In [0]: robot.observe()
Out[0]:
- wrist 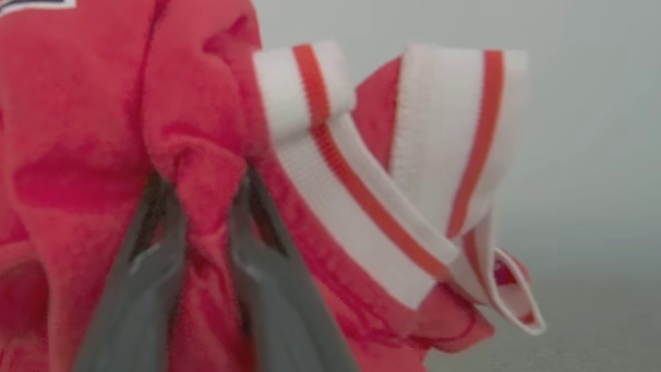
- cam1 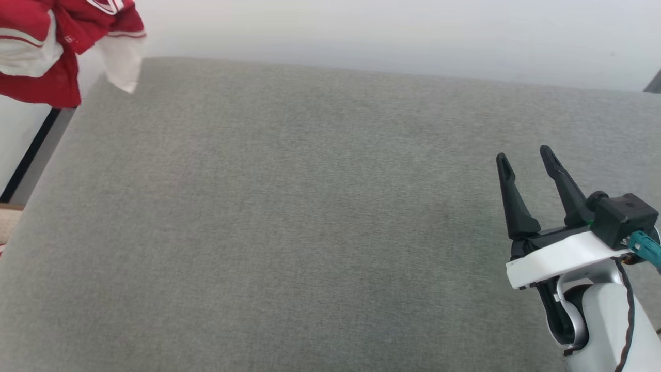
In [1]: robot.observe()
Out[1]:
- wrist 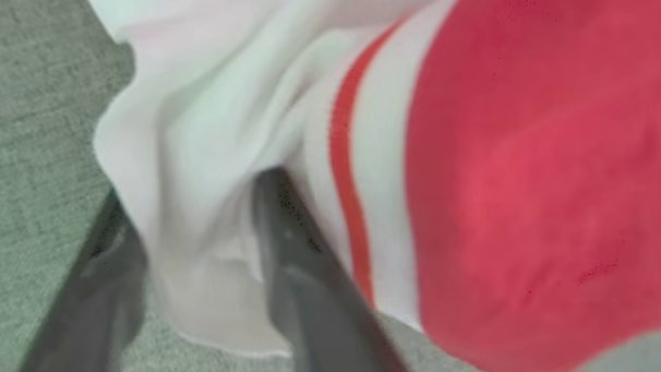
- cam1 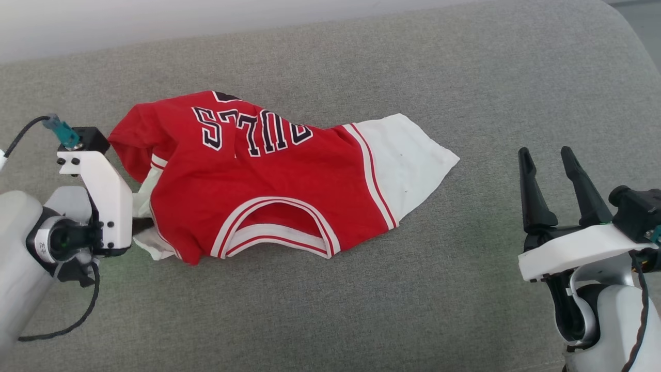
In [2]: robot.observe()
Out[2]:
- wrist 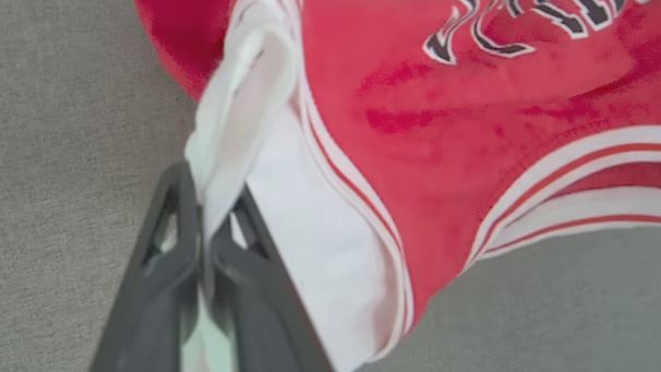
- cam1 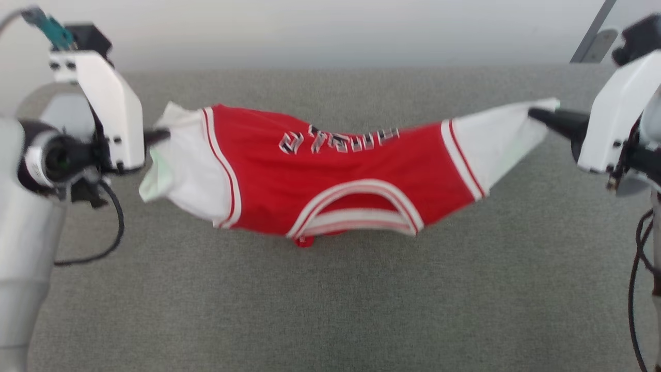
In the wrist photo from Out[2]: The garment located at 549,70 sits 22.8 cm from the camera.
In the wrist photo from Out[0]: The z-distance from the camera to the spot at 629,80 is 52.1 cm.
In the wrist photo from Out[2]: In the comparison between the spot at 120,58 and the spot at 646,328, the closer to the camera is the spot at 120,58.
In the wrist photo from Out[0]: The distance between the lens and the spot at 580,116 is 54.9 cm.
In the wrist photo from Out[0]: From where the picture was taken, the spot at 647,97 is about 53.5 cm away.
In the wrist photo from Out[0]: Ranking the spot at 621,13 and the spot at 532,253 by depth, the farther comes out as the spot at 532,253.
